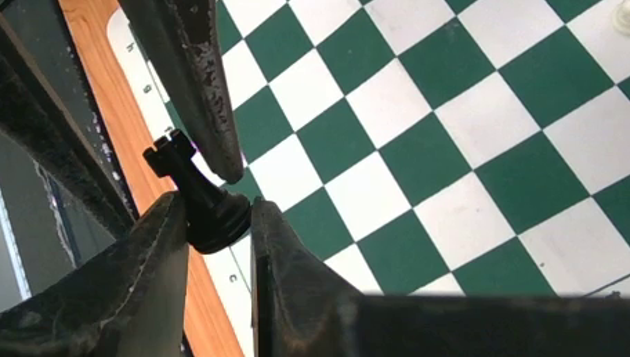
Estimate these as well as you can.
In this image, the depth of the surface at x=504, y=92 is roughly 12 inches.
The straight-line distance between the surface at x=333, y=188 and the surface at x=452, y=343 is 12 inches.
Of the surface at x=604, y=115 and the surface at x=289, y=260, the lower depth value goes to the surface at x=289, y=260.
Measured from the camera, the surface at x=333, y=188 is 13 inches away.
